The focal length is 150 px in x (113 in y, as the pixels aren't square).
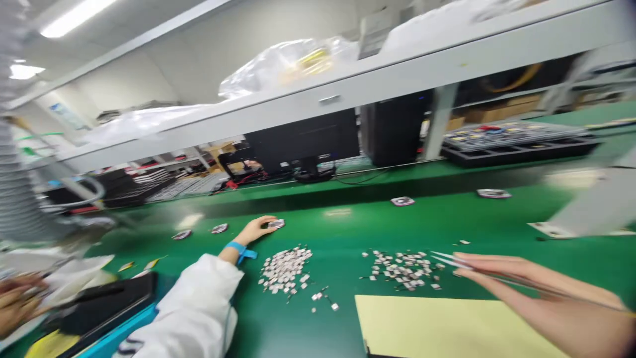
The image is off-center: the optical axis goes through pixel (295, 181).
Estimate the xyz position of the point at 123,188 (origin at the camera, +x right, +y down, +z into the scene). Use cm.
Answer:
(-128.1, 6.8, 114.7)

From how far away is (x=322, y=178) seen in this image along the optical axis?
2.299ft

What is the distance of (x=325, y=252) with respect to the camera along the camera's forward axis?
14.06 inches

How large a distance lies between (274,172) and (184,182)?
0.77m

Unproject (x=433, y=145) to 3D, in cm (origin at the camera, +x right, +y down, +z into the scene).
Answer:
(51.7, -17.9, 57.6)

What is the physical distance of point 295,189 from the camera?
65.6 cm

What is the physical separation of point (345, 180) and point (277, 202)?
307 mm

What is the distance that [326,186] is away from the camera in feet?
2.04

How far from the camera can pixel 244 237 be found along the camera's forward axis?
1.322 feet

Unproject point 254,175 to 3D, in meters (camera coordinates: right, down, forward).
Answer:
(-0.217, -0.045, 0.808)

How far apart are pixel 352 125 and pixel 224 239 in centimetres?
72.5

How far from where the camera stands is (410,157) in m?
0.62

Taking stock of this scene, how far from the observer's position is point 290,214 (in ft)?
1.84

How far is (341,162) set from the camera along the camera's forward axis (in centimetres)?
78.3

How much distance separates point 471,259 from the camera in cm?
17.2
